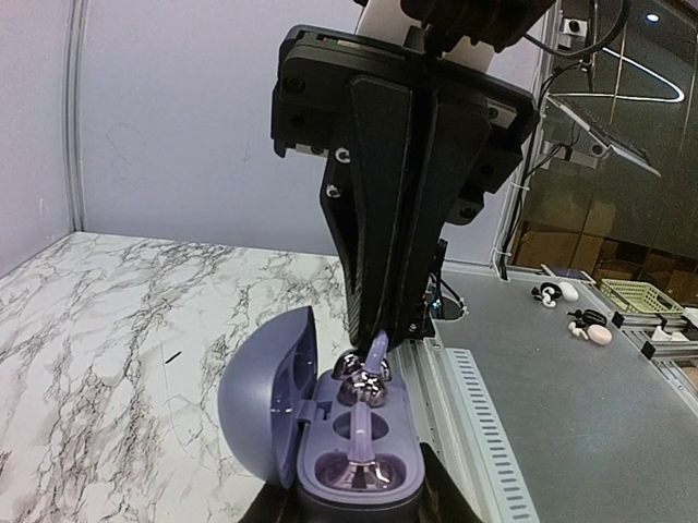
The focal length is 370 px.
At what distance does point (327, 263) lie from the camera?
0.70 meters

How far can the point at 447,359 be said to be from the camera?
47.7 centimetres

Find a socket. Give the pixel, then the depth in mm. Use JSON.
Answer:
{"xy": [365, 472], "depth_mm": 65}

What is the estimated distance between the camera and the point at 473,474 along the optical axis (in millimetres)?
308

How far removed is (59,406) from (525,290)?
2.642ft

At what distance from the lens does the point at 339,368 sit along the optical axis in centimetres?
10.3

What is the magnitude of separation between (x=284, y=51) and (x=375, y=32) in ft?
0.12

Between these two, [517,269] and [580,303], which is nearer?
[580,303]

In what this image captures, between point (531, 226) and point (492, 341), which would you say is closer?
point (492, 341)

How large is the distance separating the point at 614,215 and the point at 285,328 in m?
3.28

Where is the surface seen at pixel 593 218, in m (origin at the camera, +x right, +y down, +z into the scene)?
(1.923, -0.405, 2.533)

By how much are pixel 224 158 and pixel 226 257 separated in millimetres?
210

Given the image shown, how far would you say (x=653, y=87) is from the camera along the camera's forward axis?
2.07m

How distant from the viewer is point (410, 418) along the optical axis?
0.282ft

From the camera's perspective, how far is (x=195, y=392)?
35.7cm

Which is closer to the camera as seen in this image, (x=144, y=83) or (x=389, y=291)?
(x=389, y=291)

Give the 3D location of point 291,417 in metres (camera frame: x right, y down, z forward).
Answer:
(-0.015, 0.035, 0.081)

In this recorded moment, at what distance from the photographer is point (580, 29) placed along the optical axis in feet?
1.77
